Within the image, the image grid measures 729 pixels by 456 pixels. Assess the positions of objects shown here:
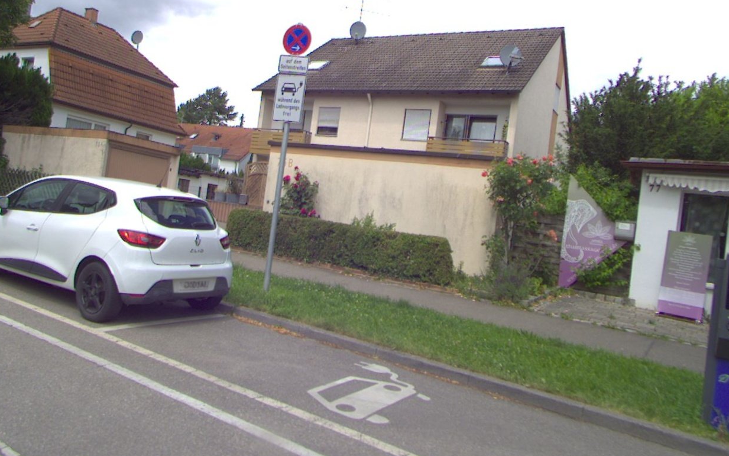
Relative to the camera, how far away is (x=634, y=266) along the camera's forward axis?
37.8 feet

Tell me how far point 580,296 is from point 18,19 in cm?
1956

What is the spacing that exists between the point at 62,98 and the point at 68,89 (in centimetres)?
83

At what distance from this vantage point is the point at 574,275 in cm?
1212

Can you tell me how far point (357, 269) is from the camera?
1145 cm

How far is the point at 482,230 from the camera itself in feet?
39.0

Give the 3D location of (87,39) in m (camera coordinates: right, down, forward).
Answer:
(-14.64, -9.59, 29.47)

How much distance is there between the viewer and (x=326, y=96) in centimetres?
2618

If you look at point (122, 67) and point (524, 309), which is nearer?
point (524, 309)

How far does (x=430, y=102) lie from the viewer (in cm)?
2385

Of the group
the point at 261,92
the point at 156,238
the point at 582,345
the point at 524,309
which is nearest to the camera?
the point at 156,238

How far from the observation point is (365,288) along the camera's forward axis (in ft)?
32.9

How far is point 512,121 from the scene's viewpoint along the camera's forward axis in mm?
22349

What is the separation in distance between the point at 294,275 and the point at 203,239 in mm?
4308

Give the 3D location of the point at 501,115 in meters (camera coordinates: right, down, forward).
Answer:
(5.36, -4.30, 23.31)

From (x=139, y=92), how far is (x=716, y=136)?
87.3 feet

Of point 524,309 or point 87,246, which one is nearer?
point 87,246

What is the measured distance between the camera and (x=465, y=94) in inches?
914

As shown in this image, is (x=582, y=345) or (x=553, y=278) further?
(x=553, y=278)

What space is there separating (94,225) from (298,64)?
129 inches

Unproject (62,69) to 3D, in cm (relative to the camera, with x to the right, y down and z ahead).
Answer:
(-1454, -733, 2677)

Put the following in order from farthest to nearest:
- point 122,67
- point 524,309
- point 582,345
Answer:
point 122,67, point 524,309, point 582,345

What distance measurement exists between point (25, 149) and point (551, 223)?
56.3ft
